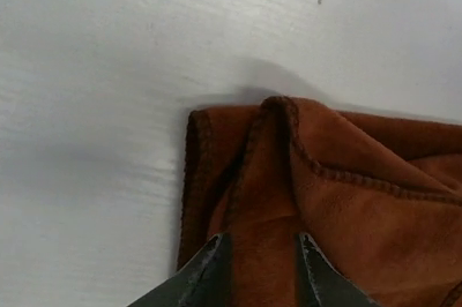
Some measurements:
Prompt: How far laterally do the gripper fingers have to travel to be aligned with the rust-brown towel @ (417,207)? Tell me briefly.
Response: For the rust-brown towel: 2.6 inches right.

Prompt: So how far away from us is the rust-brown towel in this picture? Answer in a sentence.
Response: The depth is 7.8 inches.

